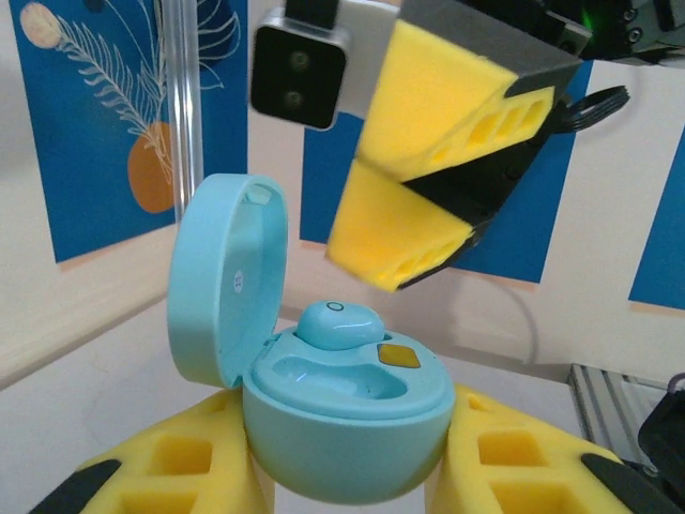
Q: Given point (448, 495) and point (349, 342), return the one closer to the camera. Tell me briefly.
A: Point (448, 495), by the look of it.
Q: What's the depth to the light teal charging case @ (343, 428)? No need to be exact. Tell me briefly.
A: 6 cm from the camera.
Q: Which is closer: point (106, 162), point (8, 187)? Tell me briefly.
A: Should be point (8, 187).
Q: Camera-wise, point (293, 250) or point (33, 154), which is closer? Answer in a sentence.
A: Point (33, 154) is the nearer one.
Q: I want to know how far point (459, 136) is from the camera. No need to be exact. Tell me briefly.
A: Depth: 10 cm.
Q: Estimate how far point (106, 162) lies from the light teal charging case @ (343, 428) in the physical scene. No need to be exact. Tell me briefly.
A: About 71 cm.
